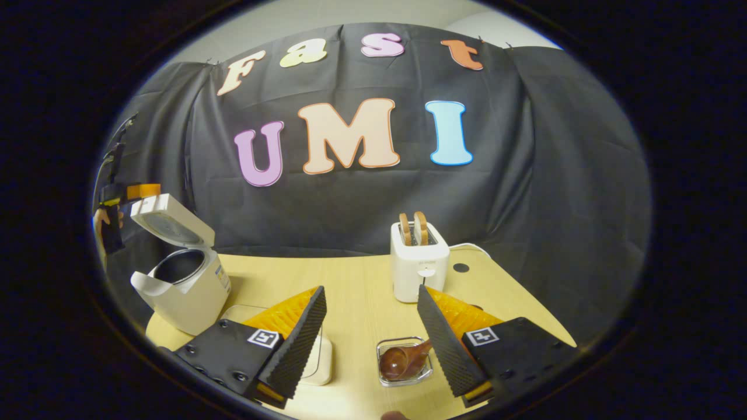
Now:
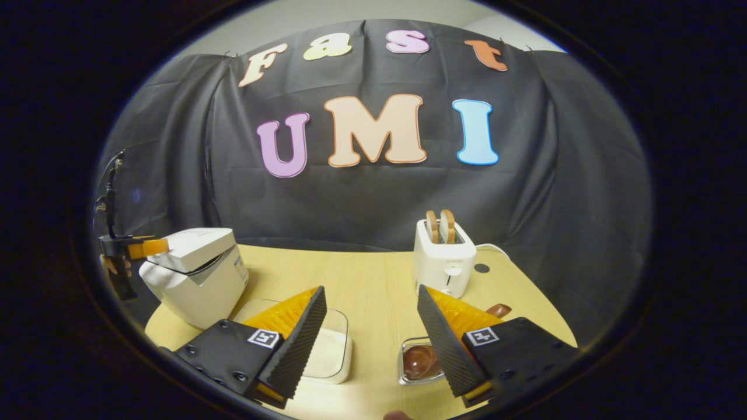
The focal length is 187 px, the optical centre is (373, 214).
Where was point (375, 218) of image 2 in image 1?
[352, 223]
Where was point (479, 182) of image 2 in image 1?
[454, 183]
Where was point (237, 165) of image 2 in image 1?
[217, 175]
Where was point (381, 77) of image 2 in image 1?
[355, 82]
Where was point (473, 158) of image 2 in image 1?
[447, 159]
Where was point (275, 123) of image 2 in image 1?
[252, 132]
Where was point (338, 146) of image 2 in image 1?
[312, 153]
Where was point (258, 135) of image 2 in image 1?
[236, 144]
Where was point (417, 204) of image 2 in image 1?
[393, 207]
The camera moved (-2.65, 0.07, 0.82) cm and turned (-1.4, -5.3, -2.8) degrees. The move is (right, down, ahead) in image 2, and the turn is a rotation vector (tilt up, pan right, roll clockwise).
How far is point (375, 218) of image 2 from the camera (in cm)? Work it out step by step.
Match in image 1: (352, 223)
Lens distortion: small
Corrected for the turn = (352, 223) rotated by (1.4, 5.3, 2.8) degrees = (369, 218)
Parallax in x = 369 − 375 = -6 px, too small to triangulate
Depth ≈ 75.9 cm
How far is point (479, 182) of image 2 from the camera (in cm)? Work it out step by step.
Match in image 1: (454, 183)
Lens distortion: too large to triangulate
Depth ≈ 64.0 cm
